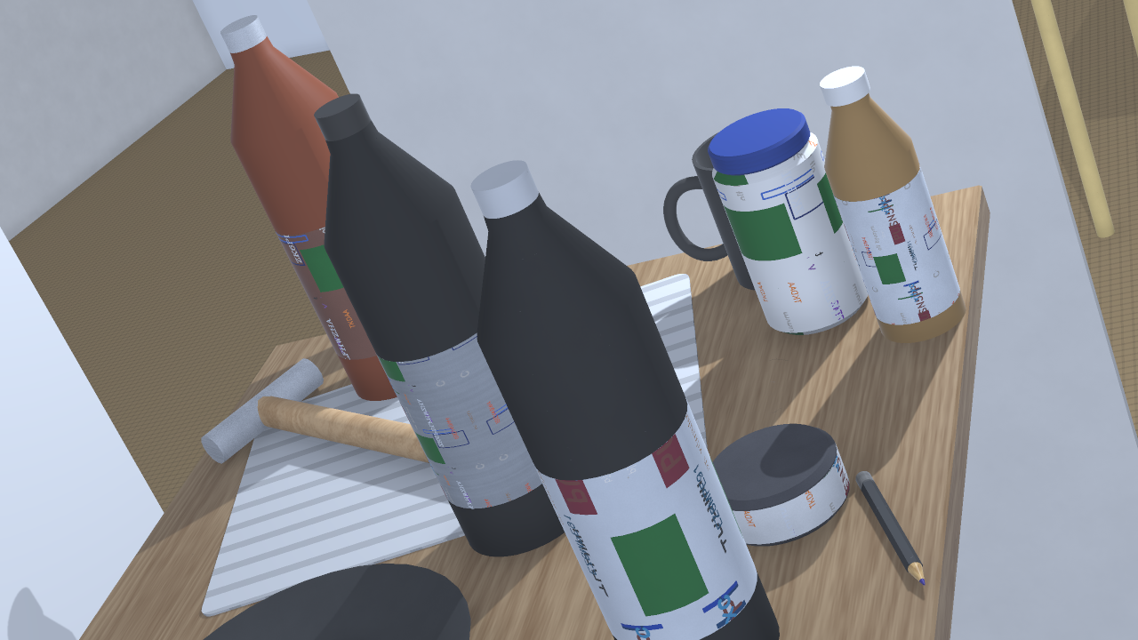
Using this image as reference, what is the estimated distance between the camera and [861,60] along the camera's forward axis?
1773 mm

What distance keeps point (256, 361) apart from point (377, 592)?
8.769 ft

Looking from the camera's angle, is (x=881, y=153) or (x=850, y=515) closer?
(x=850, y=515)

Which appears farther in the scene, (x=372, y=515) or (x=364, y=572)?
(x=372, y=515)

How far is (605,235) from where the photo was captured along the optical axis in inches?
76.31

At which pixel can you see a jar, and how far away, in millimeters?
(787, 221), 1282 millimeters

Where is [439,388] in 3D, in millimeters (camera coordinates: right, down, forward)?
(-80, 42, 1164)

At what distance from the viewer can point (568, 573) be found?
118.2 centimetres

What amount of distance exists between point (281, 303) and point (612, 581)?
313.4cm

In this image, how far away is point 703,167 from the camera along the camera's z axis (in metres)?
1.38

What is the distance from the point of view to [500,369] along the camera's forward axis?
948mm

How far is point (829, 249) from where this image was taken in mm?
1299

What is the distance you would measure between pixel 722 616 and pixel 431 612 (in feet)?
0.78

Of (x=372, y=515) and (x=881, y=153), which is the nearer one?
(x=881, y=153)

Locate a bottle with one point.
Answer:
(429,326)

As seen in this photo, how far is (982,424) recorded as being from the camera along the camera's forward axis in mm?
1953

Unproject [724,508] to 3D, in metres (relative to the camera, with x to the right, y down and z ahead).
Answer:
(0.083, 0.101, 1.006)

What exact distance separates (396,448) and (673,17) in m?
0.61

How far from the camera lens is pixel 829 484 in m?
1.12
